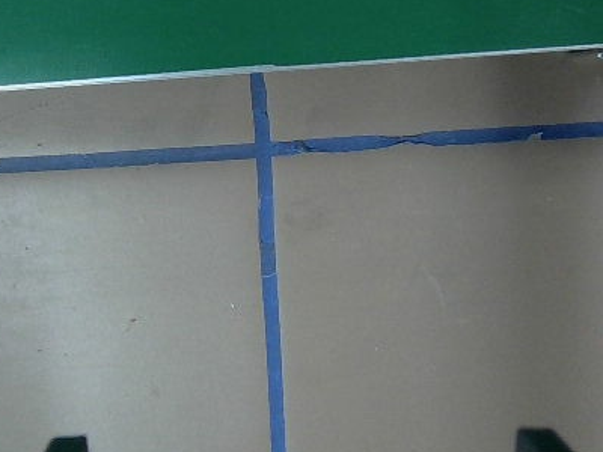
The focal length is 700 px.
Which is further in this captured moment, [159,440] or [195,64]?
[159,440]

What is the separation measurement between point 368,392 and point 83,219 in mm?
226

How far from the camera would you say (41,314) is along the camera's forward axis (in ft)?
1.52

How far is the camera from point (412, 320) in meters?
0.48

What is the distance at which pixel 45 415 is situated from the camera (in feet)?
1.56

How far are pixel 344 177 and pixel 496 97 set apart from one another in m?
0.11

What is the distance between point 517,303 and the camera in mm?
484

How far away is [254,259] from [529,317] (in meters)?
0.19

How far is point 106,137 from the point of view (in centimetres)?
44.7

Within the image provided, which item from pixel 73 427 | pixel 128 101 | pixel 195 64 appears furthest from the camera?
pixel 73 427

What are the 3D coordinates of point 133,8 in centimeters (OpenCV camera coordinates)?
(-9.0, -11.8, 36.5)

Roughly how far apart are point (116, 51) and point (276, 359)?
231 millimetres

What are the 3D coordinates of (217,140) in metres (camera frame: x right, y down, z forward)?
(-0.055, -0.056, 0.453)

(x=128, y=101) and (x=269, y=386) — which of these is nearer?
(x=128, y=101)

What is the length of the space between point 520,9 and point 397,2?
0.07 m

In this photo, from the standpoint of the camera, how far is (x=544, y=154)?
46.8 centimetres

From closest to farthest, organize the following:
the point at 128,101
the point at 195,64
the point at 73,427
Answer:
the point at 195,64, the point at 128,101, the point at 73,427

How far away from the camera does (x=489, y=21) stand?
0.38 meters

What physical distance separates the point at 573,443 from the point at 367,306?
174 mm

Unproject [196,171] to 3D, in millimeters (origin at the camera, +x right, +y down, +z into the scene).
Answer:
(-69, -36, 455)

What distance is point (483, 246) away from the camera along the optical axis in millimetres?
476

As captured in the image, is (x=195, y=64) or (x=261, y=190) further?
(x=261, y=190)

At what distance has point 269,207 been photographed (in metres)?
0.46
